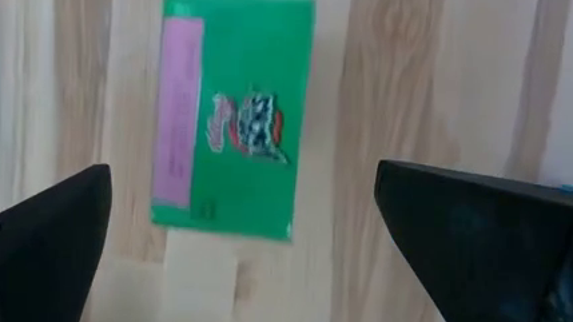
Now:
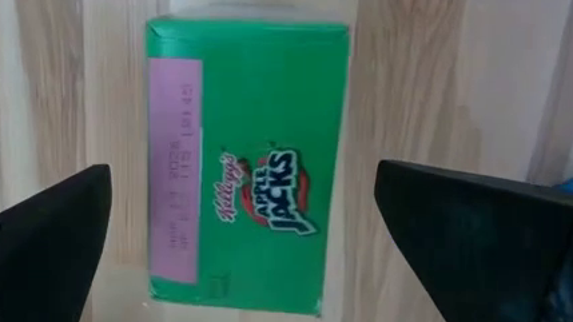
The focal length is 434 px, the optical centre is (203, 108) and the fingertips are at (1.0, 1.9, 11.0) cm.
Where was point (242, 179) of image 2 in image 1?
[230, 115]
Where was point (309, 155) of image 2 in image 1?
[282, 98]
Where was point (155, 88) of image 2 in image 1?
[166, 45]
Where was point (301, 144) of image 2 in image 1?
[277, 90]
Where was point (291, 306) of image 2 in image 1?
[266, 231]
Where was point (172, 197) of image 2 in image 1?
[174, 131]
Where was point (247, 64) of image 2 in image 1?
[238, 25]
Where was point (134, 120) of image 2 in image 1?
[146, 122]
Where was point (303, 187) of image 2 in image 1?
[278, 123]
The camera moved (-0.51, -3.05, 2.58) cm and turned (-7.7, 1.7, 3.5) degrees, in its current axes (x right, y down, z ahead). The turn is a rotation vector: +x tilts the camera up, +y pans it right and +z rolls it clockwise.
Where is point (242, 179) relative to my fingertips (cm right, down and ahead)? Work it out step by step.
Match in image 1: (230, 115)
Lens distortion: small
Without the rotation = (230, 115) rotated by (7.7, -1.7, -3.5) degrees = (216, 55)
Disparity in y = 55 − 179 = -124 px
Pixels from centre = 55 − 108 = -53 px
Depth = (focal length × move down − pixels from centre × move ahead) / disparity = (434 × (-3.05) − (-53) × 2.58) / (-124) = (-1323.7 − (-136.74)) / (-124) = -1186.96 / (-124) = 9.6 cm
Right of the camera = (x − centre x) × depth / focal length = (242 − 203) × 9.6 / 434 = 0.9 cm
Down from the camera = (y − centre y) × depth / focal length = (179 − 108) × 9.6 / 434 = 1.6 cm
Offset = (right, down, depth) − fingertips = (0.9, 1.6, 9.6) − (1.0, 1.9, 11.0) = (-0.1, -0.3, -1.4) cm
If I closed now, would that point be between the fingertips? yes
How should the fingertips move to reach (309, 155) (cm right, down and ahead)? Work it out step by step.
Match in image 1: (282, 98)
Lens distortion: small
Without the rotation = (282, 98) rotated by (7.7, -1.7, -3.5) degrees = (267, 35)
Disparity in y = 35 − 155 = -120 px
Pixels from centre = 35 − 108 = -73 px
Depth = (focal length × move down − pixels from centre × move ahead) / disparity = (434 × (-3.05) − (-73) × 2.58) / (-120) = (-1323.7 − (-188.34)) / (-120) = -1135.36 / (-120) = 9.5 cm
Right of the camera = (x − centre x) × depth / focal length = (309 − 203) × 9.5 / 434 = 2.3 cm
Down from the camera = (y − centre y) × depth / focal length = (155 − 108) × 9.5 / 434 = 1.0 cm
Offset = (right, down, depth) − fingertips = (2.3, 1.0, 9.5) − (1.0, 1.9, 11.0) = (1.3, -0.9, -1.5) cm
If I closed now, would that point be between the fingertips? maybe
